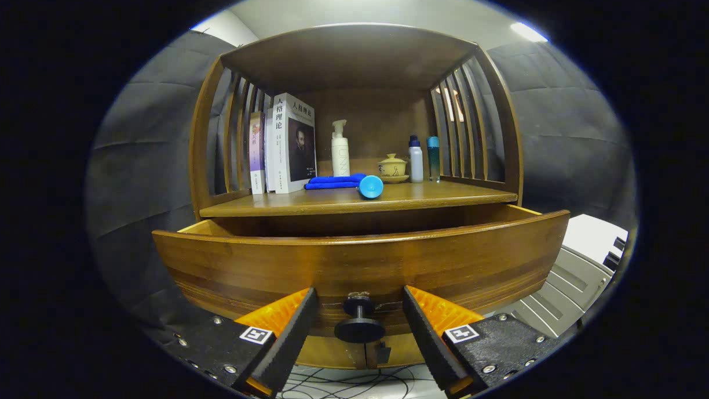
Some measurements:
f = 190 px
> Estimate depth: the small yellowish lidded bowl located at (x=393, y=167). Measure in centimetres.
43.6
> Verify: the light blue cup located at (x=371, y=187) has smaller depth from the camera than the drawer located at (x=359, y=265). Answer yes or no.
no
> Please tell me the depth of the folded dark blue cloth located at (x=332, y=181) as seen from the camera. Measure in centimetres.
41.7
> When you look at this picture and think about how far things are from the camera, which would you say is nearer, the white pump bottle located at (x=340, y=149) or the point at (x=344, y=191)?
point at (x=344, y=191)
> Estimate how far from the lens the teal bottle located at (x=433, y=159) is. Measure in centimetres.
47.4
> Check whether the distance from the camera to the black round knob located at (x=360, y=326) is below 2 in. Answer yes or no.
no
